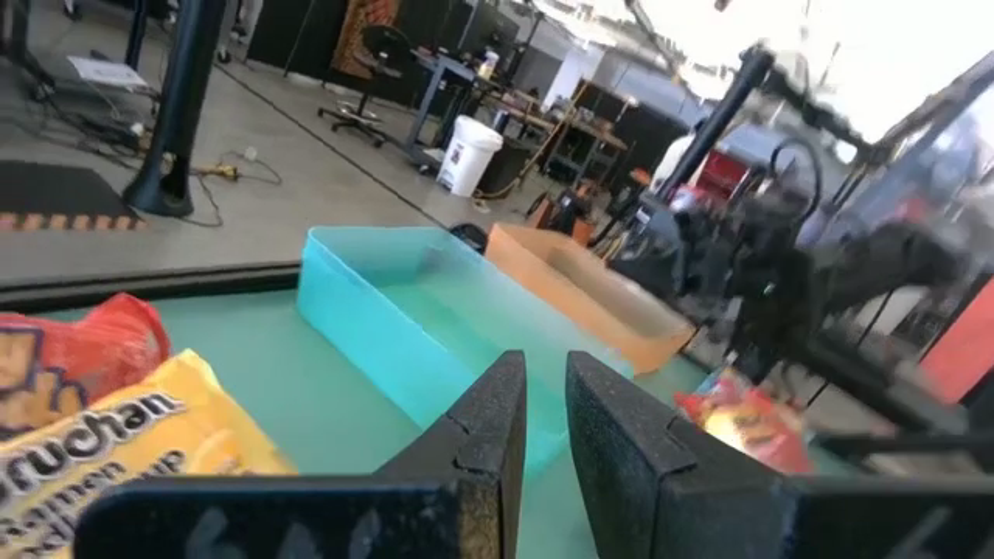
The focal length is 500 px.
> Would the yellow packet @ <166, 427> be in the half of this photo touching the neighbouring image if the neighbour went on the left?
yes
> If this photo were cut into a left photo and a right photo, which one, right or left, would the yellow packet @ <166, 427> mostly fit into?
left
